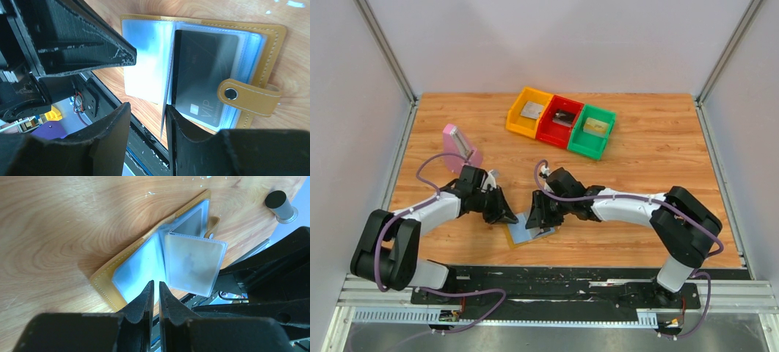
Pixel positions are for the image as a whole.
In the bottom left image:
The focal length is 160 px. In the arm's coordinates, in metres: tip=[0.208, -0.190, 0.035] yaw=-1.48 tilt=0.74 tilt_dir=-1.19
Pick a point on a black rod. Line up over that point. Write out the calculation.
Black rod: at (280, 203)
Going straight down, the gripper lands at: (142, 272)
Error right in the picture ≈ 0.334 m
Error up in the picture ≈ 0.007 m
Picture right, in the arm's axes = (cos(yaw), sin(yaw)) = (cos(-1.48), sin(-1.48)) = (0.091, -0.996)
Picture up, in the arm's axes = (-sin(yaw), cos(yaw)) = (0.996, 0.091)
Move = error right × picture right + error up × picture up = 0.334 × (0.091, -0.996) + 0.007 × (0.996, 0.091) = (0.037, -0.332) m
Goal = tip + move = (0.208, -0.190) + (0.037, -0.332) = (0.245, -0.522) m
Length of the move = √(0.037² + (-0.332)²) = 0.334 m
Lined up to begin with (within 0.02 m)? 0.334 ≥ 0.02, so no
